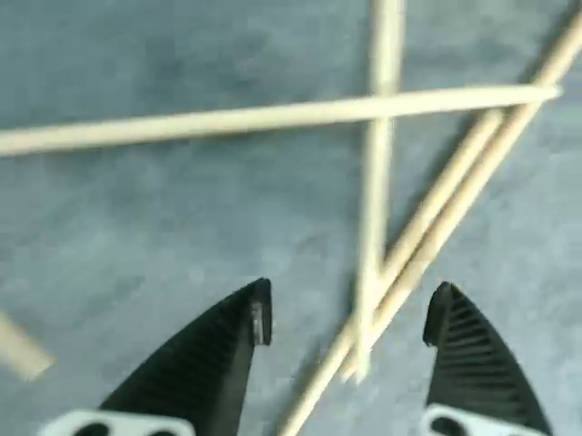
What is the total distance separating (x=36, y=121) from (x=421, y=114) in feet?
0.361

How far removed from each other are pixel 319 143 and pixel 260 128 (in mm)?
18

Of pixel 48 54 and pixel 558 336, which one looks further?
pixel 558 336

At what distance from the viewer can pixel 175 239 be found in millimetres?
127

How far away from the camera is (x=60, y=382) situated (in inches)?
5.41

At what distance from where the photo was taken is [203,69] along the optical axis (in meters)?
0.115

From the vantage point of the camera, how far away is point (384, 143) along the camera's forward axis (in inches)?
4.84

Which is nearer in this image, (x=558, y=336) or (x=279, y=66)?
(x=279, y=66)

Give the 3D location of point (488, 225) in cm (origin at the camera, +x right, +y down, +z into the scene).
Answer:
(6.0, 0.2, 13.2)

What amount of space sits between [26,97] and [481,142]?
0.131 metres

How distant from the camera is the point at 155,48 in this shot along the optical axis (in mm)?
113

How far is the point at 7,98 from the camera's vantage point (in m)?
0.113

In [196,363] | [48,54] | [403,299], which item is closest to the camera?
[196,363]

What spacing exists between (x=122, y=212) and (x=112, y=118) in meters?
0.027

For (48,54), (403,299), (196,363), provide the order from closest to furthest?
1. (196,363)
2. (48,54)
3. (403,299)

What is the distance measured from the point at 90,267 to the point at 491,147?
0.128 metres

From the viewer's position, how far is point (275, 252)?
130mm

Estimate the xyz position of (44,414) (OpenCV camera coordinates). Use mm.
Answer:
(-89, 67, 140)

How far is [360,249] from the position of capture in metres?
0.131

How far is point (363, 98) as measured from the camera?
11.9 centimetres

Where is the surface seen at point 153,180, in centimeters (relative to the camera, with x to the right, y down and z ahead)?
(-4.4, -1.1, 12.2)

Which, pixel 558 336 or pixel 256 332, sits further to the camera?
pixel 558 336
